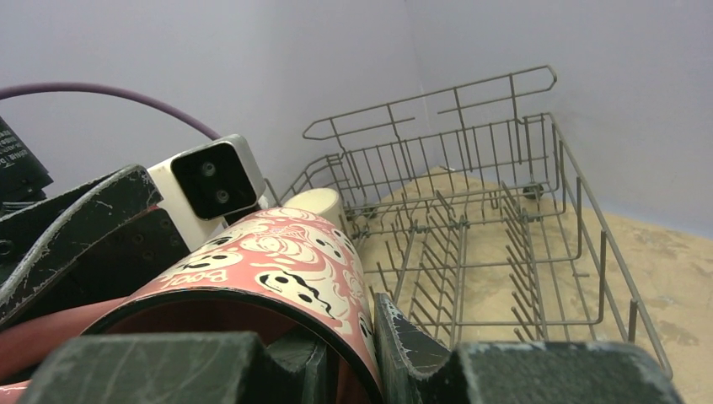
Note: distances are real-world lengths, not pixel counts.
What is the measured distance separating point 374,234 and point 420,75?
39.2cm

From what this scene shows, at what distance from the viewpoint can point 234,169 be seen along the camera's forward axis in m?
0.22

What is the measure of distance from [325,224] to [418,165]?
2.474 feet

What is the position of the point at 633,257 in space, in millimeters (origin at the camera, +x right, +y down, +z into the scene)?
(390, 78, 502)

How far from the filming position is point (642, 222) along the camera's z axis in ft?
1.82

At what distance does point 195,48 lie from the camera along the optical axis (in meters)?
0.60

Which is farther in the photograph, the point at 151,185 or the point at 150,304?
the point at 151,185

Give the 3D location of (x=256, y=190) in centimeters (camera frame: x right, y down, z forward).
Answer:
(-6.1, -0.7, 22.6)

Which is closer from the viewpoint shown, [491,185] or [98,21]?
[98,21]

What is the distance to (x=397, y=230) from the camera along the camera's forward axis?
2.204 feet

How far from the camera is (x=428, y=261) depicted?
616mm

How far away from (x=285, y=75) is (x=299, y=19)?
103mm

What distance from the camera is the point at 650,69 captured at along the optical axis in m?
0.47

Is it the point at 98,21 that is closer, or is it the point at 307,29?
the point at 98,21

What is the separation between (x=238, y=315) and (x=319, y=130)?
25.79 inches

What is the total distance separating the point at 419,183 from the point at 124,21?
622mm

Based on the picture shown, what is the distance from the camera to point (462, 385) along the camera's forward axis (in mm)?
31

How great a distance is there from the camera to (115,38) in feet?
1.79

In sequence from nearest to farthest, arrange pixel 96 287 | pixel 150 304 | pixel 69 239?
1. pixel 150 304
2. pixel 69 239
3. pixel 96 287

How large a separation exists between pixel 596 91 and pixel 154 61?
678mm

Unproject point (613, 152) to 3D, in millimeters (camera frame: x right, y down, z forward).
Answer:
(397, -77, 552)

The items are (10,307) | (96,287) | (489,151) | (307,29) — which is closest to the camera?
(10,307)

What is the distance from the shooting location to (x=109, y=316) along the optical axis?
3.38 inches
